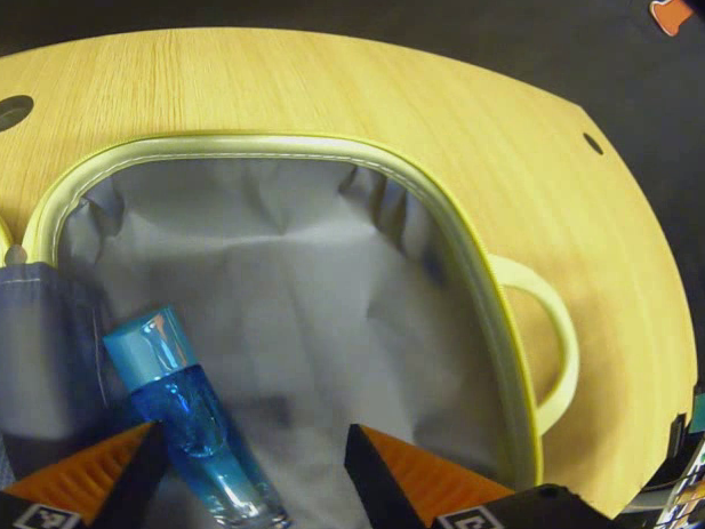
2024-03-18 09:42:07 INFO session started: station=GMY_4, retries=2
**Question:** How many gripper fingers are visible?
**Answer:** Two

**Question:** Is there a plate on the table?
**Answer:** No, there's no plate.

**Question:** Tell me the distance from the camera to point (411, 106). Give it in millimeters. Digits only.
**Answer:** 360

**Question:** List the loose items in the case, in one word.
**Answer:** Bottle

**Question:** If I'm looking through this camera, how far away is point (138, 145) (millimeters)? Digits only.
**Answer:** 151

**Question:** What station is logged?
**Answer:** GMY_4

**Question:** Range to the blue bottle at (191, 423) (millimeters)? Digits only.
**Answer:** 135

**Question:** I want the one farther from the camera, the small suitcase at (499, 341) or the wooden table at (271, 83).
**Answer:** wooden table

